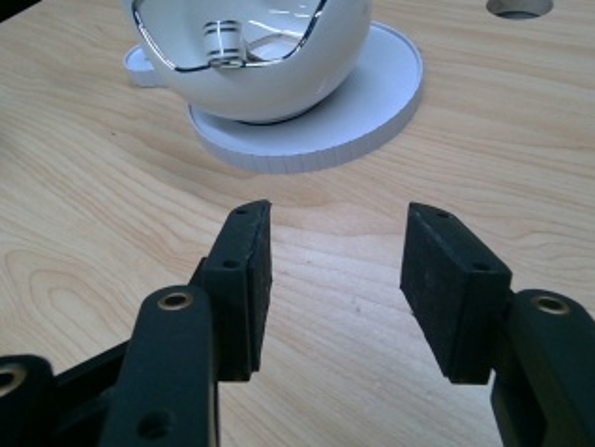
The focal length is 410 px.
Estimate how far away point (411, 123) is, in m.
0.262
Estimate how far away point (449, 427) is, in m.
0.154
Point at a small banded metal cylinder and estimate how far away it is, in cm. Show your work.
Location: (224, 44)
Opposite edges: (224, 21), (224, 66)
Apparent size = 66 − 21 = 45 px
Physical size ≈ 2.0 cm
Distance from the camera = focal length × physical size / apparent size = 410 × 2.0 / 45 = 18.2 cm
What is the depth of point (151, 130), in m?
0.305
